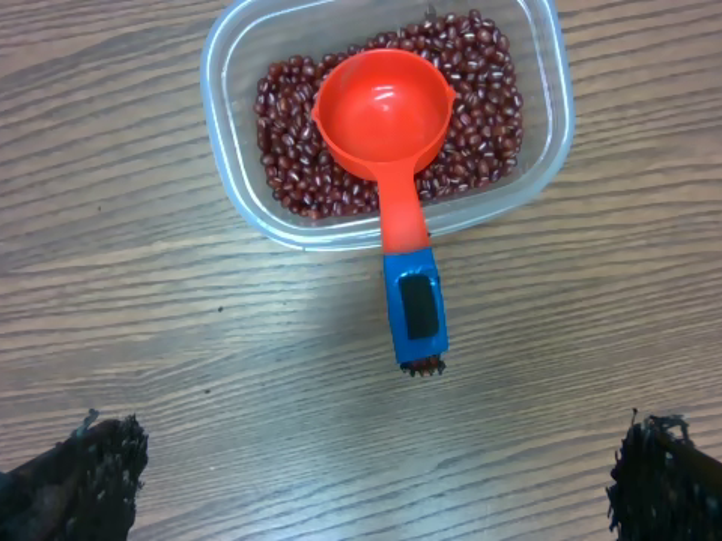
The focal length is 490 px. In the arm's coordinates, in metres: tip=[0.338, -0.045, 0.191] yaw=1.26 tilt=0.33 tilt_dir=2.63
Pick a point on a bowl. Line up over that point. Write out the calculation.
Bowl: at (266, 30)
Where the gripper would land: (364, 292)
Error right in the picture ≈ -0.046 m
Error up in the picture ≈ 0.129 m
Picture right, in the arm's axes = (cos(yaw), sin(yaw)) = (cos(1.26), sin(1.26)) = (0.306, 0.952)
Picture up, in the arm's axes = (-sin(yaw), cos(yaw)) = (-0.952, 0.306)
Move = error right × picture right + error up × picture up = -0.046 × (0.306, 0.952) + 0.129 × (-0.952, 0.306) = (-0.137, -0.004) m
Goal = tip + move = (0.338, -0.045) + (-0.137, -0.004) = (0.201, -0.049) m
Distance to move = √((-0.137)² + (-0.004)²) = 0.137 m
Already lined up (within 0.02 m)? 0.137 ≥ 0.02, so no
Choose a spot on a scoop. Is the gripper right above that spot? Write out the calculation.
Scoop: at (384, 102)
Where the gripper would land: (364, 292)
Error right in the picture ≈ 0.010 m
Error up in the picture ≈ 0.104 m
Picture right, in the arm's axes = (cos(yaw), sin(yaw)) = (cos(1.26), sin(1.26)) = (0.306, 0.952)
Picture up, in the arm's axes = (-sin(yaw), cos(yaw)) = (-0.952, 0.306)
Move = error right × picture right + error up × picture up = 0.010 × (0.306, 0.952) + 0.104 × (-0.952, 0.306) = (-0.096, 0.041) m
Goal = tip + move = (0.338, -0.045) + (-0.096, 0.041) = (0.242, -0.004) m
Distance to move = √((-0.096)² + 0.041²) = 0.104 m
Lined up (within 0.02 m)? 0.104 ≥ 0.02, so no
